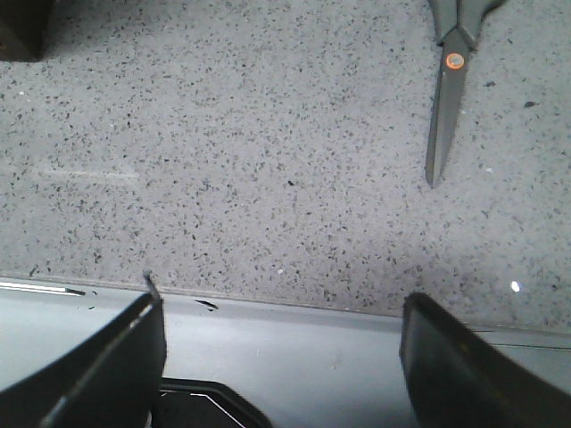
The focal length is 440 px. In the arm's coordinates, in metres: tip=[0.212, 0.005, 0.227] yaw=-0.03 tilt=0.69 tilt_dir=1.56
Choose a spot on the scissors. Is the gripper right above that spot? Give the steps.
Scissors: pixel (459, 18)
Spot straight below the gripper: (295, 337)
Error right in the picture ≈ 0.110 m
Error up in the picture ≈ 0.190 m
Picture right, in the arm's axes = (cos(yaw), sin(yaw)) = (cos(-0.03), sin(-0.03)) = (1.000, -0.030)
Picture up, in the arm's axes = (-sin(yaw), cos(yaw)) = (0.030, 1.000)
Move = error right · picture right + error up · picture up = 0.110 · (1.000, -0.030) + 0.190 · (0.030, 1.000) = (0.116, 0.187) m
New position = tip + move = (0.212, 0.005) + (0.116, 0.187) = (0.328, 0.192) m
Length of the move = √(0.116² + 0.187²) = 0.220 m
Lined up (within 0.02 m)? 0.220 ≥ 0.02, so no
